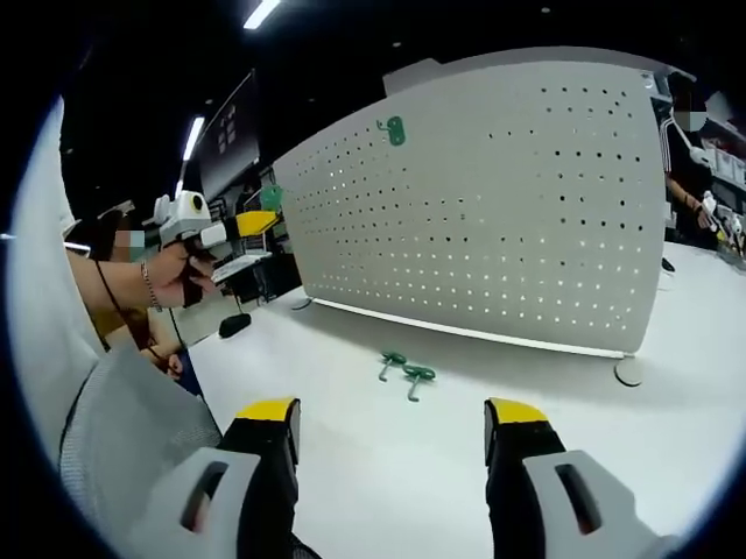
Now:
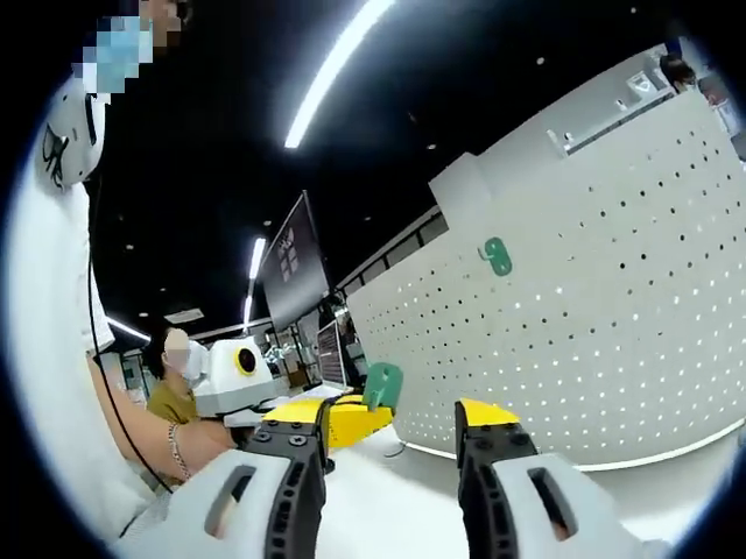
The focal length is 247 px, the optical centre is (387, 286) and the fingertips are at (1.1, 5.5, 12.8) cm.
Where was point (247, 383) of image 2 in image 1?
[198, 217]
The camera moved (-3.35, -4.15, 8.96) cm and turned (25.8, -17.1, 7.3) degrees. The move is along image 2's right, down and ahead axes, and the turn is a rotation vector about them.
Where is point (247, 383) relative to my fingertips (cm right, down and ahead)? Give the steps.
Same point in image 1: (198, 217)
Lens distortion: too large to triangulate
Estimated depth ≈ 17.9 cm
Right of the camera ≈ -12.2 cm
Down from the camera ≈ 8.5 cm
From the fingertips = (right, down, depth) - fingertips = (-12.2, 8.5, 17.9) - (1.1, 5.5, 12.8) = (-13.3, 3.0, 5.1) cm
Between the fingers? no
